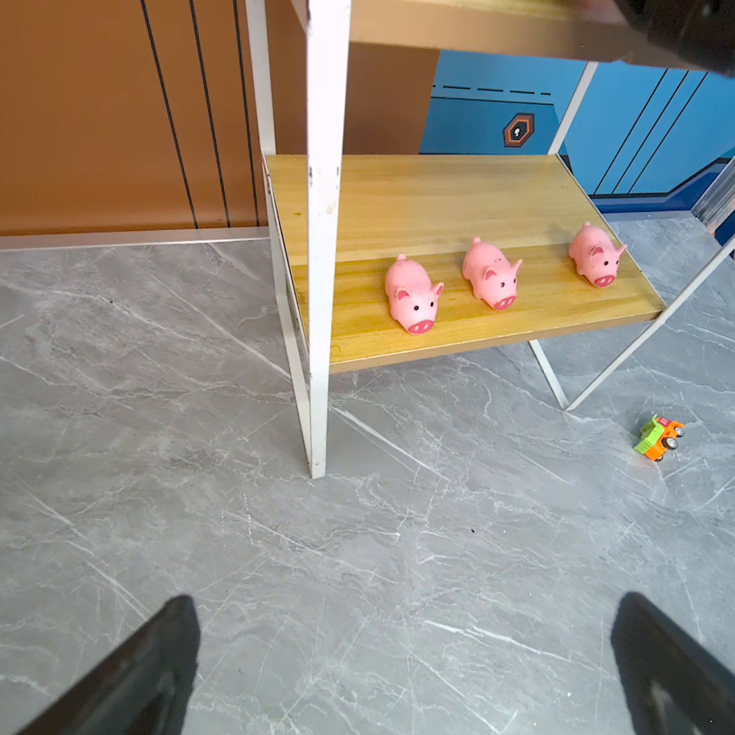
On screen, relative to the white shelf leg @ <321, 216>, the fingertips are lower.
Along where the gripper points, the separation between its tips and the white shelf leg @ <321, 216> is 0.11 m.
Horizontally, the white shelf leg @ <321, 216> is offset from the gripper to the left.
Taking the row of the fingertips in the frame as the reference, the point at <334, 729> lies below it.
